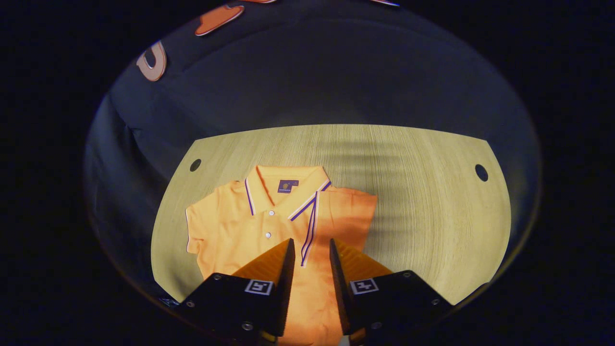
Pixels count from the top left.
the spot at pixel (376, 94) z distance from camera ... 10 in
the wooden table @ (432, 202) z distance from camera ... 8 in
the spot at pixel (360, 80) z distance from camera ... 9 in
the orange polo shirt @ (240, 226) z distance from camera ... 10 in
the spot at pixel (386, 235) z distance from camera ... 8 in
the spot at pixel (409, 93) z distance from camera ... 8 in
